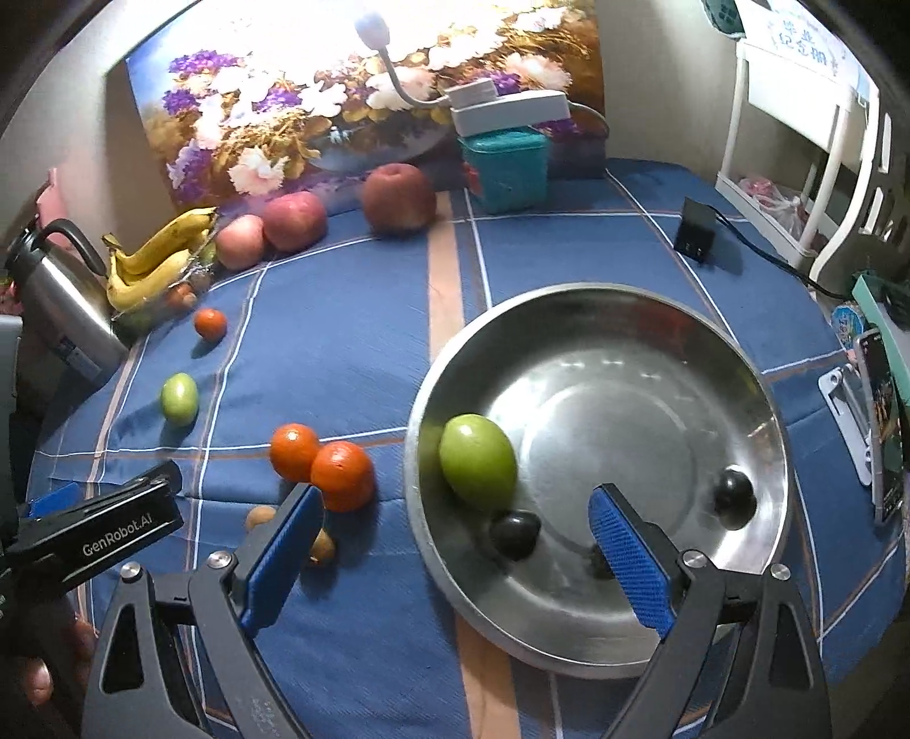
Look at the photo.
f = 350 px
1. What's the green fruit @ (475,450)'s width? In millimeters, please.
36 mm, roughly.
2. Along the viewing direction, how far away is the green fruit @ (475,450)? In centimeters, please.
About 16.8 cm from the camera.
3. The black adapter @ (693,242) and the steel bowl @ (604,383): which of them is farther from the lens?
The black adapter, it's more distant.
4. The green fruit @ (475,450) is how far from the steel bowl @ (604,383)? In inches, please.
Roughly 4.2 in in a straight line.
